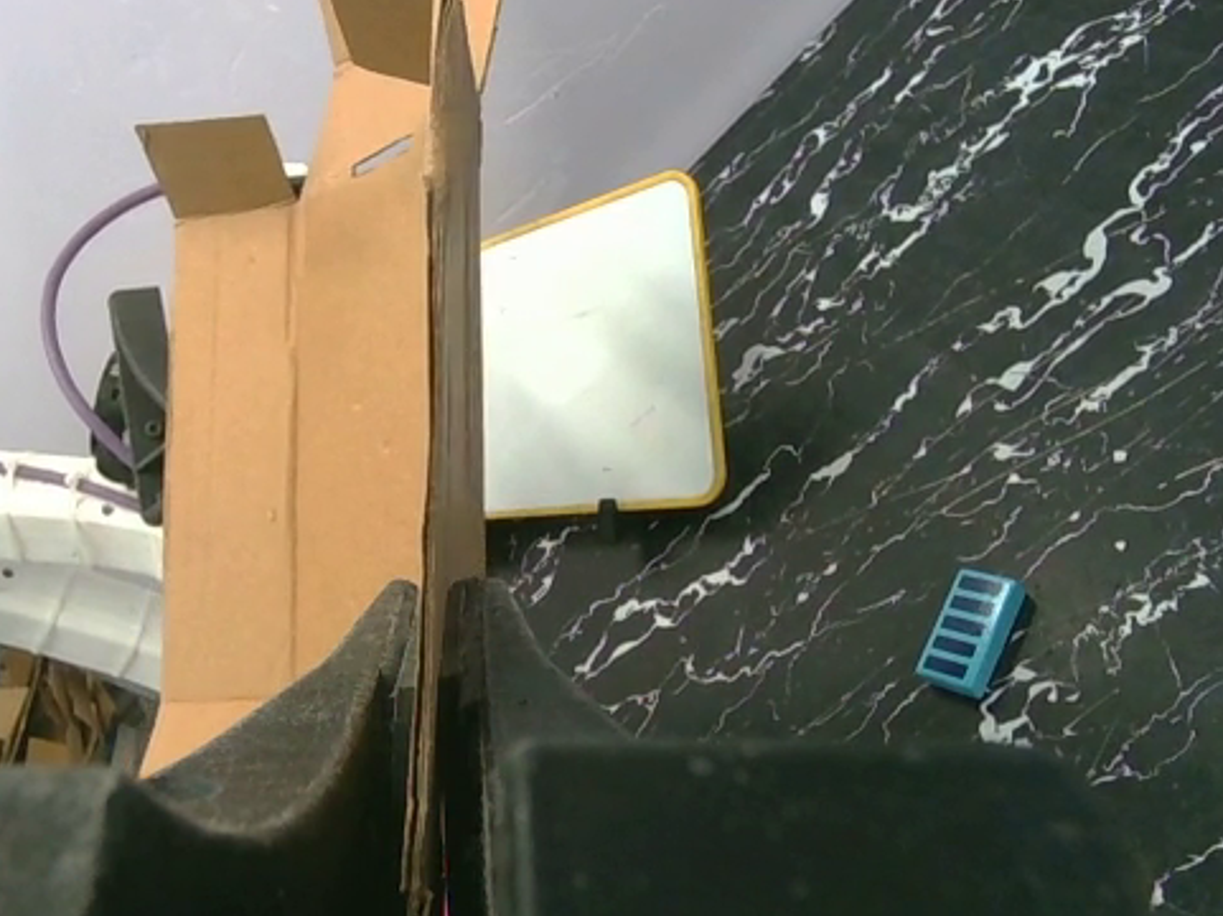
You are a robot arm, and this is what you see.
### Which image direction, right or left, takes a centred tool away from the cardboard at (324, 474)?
Right

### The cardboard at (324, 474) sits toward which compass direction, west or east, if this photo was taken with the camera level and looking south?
East

